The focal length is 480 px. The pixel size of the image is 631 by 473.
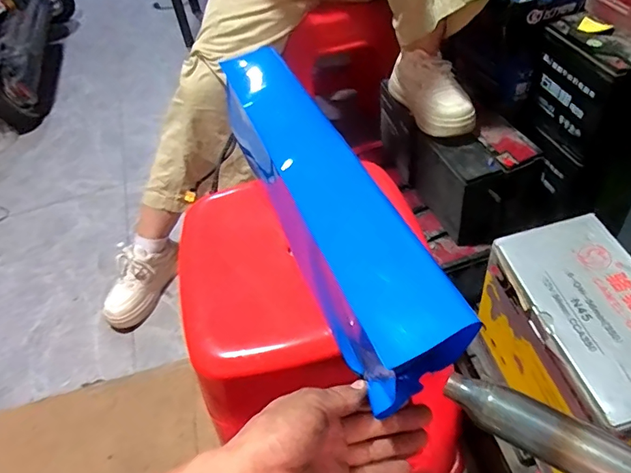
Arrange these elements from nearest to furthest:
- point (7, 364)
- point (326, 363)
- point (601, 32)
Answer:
1. point (326, 363)
2. point (601, 32)
3. point (7, 364)

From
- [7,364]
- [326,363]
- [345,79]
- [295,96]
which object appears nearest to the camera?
[326,363]

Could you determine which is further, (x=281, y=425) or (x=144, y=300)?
(x=144, y=300)

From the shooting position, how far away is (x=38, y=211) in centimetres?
141.6

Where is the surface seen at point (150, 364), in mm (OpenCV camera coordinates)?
(-347, 271, 1034)

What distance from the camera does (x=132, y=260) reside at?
42.51 inches

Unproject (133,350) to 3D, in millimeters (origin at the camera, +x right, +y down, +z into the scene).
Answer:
(-390, 247, 1059)

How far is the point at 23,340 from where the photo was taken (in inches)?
44.44

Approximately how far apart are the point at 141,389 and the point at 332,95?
3.490 feet

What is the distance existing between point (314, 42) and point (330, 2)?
0.325 ft

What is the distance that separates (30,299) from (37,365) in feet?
0.582

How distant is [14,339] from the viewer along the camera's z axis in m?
1.132

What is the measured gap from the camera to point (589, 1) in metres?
0.773

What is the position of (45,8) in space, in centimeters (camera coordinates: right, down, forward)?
(-112.2, -95.0, 206.8)

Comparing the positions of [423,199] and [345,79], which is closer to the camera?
[423,199]

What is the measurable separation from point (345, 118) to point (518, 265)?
1.194m

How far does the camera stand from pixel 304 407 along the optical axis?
358mm

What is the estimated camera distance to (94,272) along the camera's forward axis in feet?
4.067

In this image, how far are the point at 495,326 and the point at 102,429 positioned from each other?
81.3cm

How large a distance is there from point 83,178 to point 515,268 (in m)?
1.346

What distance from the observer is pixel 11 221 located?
141.1 cm

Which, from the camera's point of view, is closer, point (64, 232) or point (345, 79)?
point (64, 232)

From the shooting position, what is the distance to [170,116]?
40.94 inches
